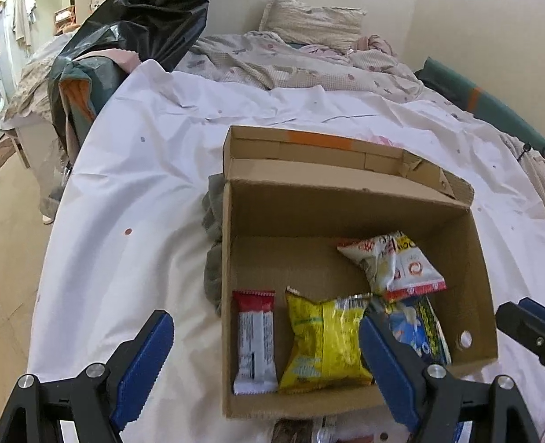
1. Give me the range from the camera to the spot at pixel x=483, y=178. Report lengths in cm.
about 59.3 centimetres
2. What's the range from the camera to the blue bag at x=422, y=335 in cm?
about 23.5 centimetres
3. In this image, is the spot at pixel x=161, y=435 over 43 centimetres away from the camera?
no
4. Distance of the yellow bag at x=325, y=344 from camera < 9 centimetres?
no
